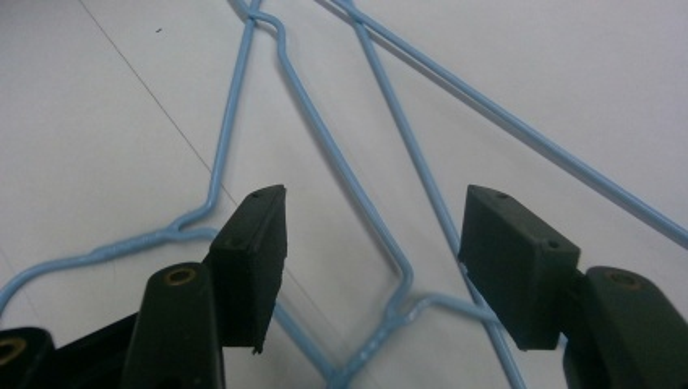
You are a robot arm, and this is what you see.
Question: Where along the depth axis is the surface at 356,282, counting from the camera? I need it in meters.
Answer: 0.155 meters

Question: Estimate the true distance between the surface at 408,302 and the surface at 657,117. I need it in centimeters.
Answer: 16.8 centimeters

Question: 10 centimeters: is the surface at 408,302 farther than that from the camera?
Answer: Yep

